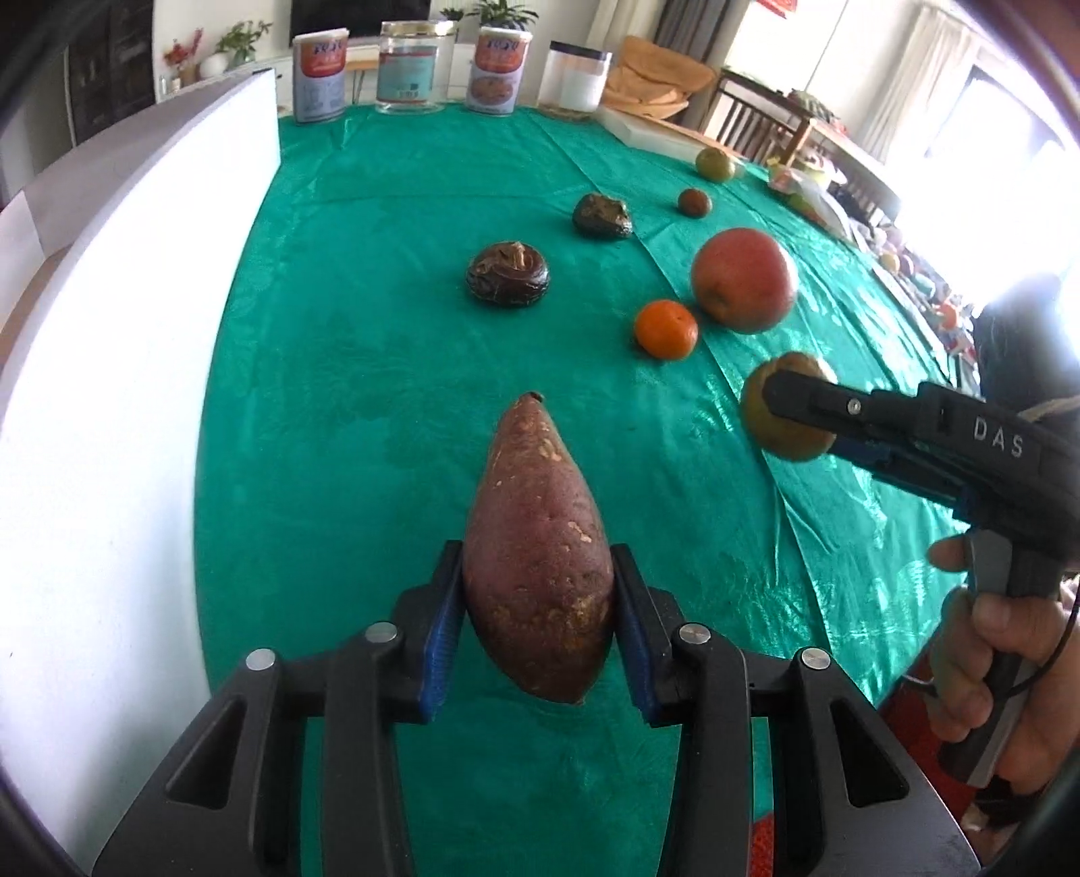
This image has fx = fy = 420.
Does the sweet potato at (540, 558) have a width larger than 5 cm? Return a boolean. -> false
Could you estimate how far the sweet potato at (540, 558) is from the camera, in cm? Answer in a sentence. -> From the lens, the sweet potato at (540, 558) is about 9.0 cm away.
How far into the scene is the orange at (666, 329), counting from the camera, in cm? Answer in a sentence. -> From the viewpoint of this photo, the orange at (666, 329) is 18.8 cm away.
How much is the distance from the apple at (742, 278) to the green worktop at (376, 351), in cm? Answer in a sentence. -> The actual distance between the apple at (742, 278) and the green worktop at (376, 351) is close to 19.1 cm.
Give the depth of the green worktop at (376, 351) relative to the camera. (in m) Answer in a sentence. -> Along the camera's viewing axis, the green worktop at (376, 351) is 0.171 m out.
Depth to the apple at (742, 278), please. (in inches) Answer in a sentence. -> The estimated depth of the apple at (742, 278) from the camera is 7.7 in.
